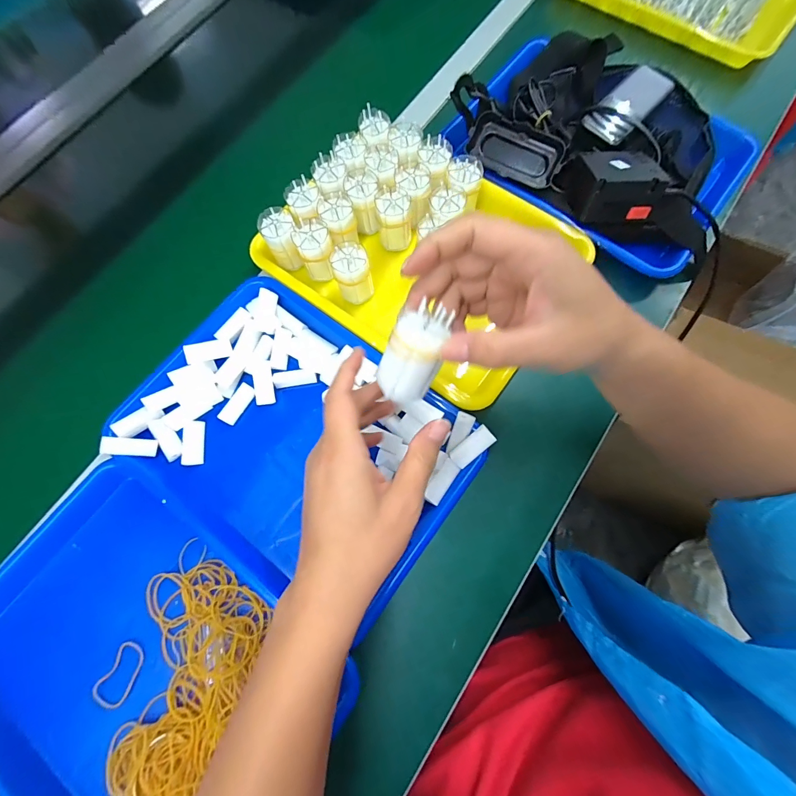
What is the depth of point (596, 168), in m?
0.391
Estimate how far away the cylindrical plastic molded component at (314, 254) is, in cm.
40.0
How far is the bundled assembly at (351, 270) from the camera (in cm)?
38.5
